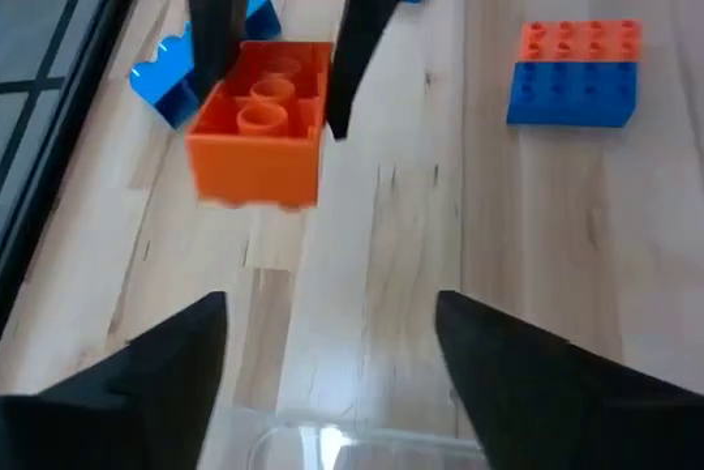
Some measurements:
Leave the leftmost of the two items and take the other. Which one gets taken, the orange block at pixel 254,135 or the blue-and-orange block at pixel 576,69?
the blue-and-orange block
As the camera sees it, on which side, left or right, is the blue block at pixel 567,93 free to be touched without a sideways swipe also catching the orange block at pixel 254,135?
right
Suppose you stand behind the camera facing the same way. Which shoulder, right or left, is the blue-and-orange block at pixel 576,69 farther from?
left
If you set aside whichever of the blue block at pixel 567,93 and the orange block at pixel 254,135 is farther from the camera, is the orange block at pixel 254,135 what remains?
yes
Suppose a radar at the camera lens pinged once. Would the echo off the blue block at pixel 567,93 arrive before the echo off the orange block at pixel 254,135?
no
